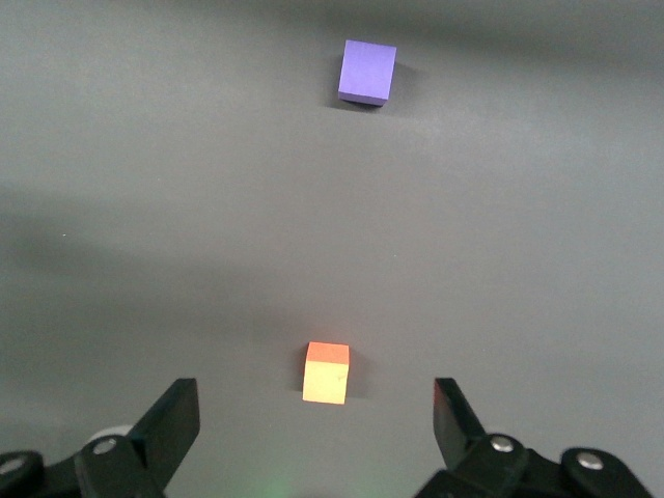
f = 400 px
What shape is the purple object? A cube
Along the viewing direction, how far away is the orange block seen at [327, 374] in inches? 21.9 inches
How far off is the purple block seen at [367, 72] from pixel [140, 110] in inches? 12.4 inches
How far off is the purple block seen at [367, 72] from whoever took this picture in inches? 18.8 inches
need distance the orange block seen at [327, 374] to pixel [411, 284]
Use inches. 6.9 inches
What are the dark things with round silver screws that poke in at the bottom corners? The gripper's fingers
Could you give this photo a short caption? Two colorful blocks before a robot gripper
